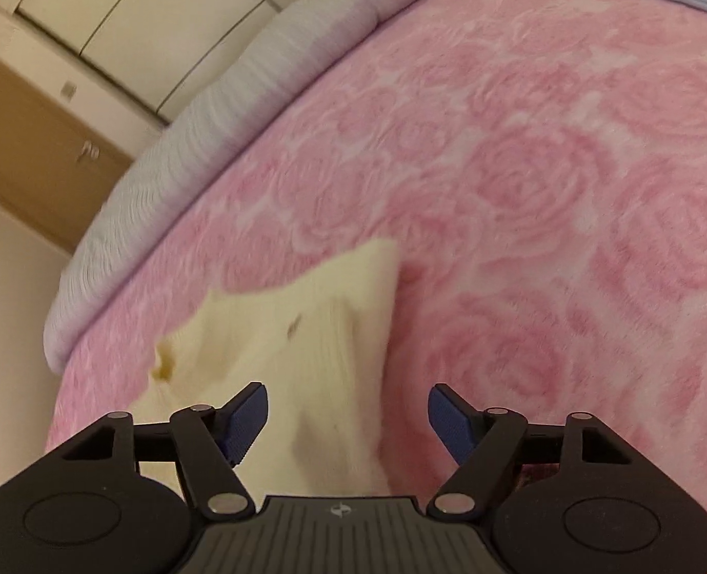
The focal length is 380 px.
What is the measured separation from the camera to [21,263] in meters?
1.773

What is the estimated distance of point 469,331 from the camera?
0.648 ft

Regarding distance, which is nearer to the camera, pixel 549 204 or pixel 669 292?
pixel 669 292

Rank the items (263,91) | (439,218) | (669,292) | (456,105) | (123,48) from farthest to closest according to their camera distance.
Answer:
(123,48) > (263,91) > (456,105) > (439,218) > (669,292)

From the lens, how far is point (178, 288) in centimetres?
59.1

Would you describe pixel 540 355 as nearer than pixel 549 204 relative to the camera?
Yes

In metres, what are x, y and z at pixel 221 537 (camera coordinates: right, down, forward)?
(-0.020, 0.037, 0.046)

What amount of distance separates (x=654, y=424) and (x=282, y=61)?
31.63 inches

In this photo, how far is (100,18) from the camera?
132.1 cm

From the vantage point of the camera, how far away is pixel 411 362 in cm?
21.2

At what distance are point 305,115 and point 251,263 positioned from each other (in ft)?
1.030

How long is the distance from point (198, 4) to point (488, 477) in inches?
88.18

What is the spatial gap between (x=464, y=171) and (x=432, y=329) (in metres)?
0.134

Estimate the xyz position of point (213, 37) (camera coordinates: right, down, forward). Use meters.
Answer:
(-0.737, -1.348, 1.623)

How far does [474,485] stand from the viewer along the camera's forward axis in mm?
61

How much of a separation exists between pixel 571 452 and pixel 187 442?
85mm

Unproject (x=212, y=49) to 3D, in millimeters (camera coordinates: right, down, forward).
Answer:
(-748, -1298, 1671)

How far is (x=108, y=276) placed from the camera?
2.883ft

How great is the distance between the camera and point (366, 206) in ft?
1.119

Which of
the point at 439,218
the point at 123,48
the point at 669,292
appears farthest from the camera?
the point at 123,48

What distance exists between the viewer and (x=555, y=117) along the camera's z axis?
0.776 ft

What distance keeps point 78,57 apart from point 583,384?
248.1 cm

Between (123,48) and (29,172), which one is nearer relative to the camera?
(123,48)
